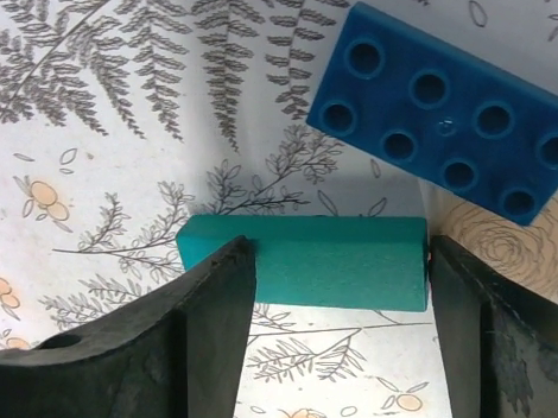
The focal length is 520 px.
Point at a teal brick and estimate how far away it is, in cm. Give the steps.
Location: (334, 260)
Edge pixels: (301, 304), (302, 216)
Size in the image = sqrt((302 - 301)^2 + (304 - 216)^2) = 88 px
Actual size: about 2.7 cm
Depth = focal length * actual size / size in the image = 520 * 2.7 / 88 = 16.0 cm
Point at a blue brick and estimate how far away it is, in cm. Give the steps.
Location: (422, 105)
Edge pixels: (424, 178), (481, 59)
Size in the image = sqrt((481 - 424)^2 + (178 - 59)^2) = 132 px
Actual size: about 3.2 cm
Depth = focal length * actual size / size in the image = 520 * 3.2 / 132 = 12.6 cm
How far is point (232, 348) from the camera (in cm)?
11.8
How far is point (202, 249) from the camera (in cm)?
15.7
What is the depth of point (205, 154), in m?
0.15
